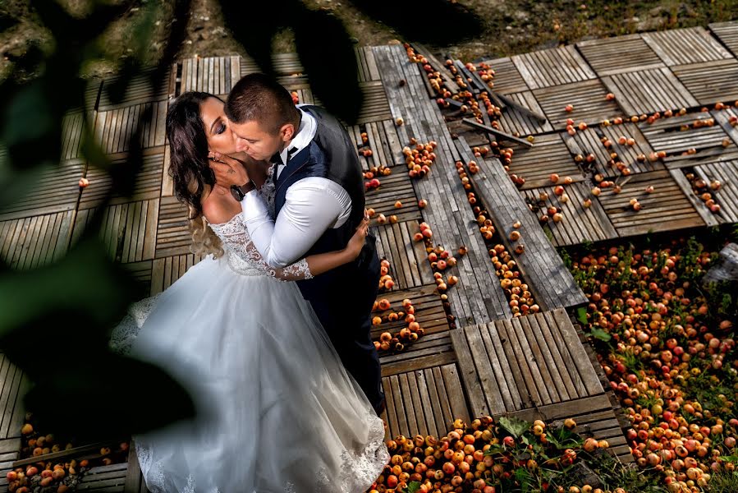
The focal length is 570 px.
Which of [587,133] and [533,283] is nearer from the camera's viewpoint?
[533,283]

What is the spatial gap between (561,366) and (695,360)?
103cm

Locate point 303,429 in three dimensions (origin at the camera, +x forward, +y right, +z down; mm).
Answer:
(2381, -275, 766)

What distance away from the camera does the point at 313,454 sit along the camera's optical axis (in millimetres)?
2428

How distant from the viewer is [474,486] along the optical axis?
2.71m

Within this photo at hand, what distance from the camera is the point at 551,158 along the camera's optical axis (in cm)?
424

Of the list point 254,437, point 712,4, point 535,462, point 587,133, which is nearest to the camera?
point 254,437

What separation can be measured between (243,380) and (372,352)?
2.25 feet

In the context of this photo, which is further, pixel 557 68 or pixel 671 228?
pixel 557 68

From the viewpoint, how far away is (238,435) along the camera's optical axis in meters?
2.21

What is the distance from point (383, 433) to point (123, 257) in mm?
2358

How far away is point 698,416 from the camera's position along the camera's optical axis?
3146 mm

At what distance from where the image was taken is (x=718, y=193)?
3.85 meters

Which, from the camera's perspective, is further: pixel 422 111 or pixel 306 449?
pixel 422 111

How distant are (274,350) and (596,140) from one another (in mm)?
3135

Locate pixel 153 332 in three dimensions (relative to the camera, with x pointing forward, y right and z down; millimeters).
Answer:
(1408, -536, 213)

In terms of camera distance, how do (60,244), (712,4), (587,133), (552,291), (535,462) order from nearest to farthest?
(60,244), (535,462), (552,291), (587,133), (712,4)

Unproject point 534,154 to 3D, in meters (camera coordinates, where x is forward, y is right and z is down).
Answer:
(4.29, 1.25, -0.69)

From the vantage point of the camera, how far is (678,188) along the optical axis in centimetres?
392

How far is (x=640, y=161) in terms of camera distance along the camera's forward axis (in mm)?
4145

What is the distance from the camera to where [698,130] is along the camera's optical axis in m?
4.27

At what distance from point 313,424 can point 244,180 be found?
1187 millimetres

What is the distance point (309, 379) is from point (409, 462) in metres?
0.76
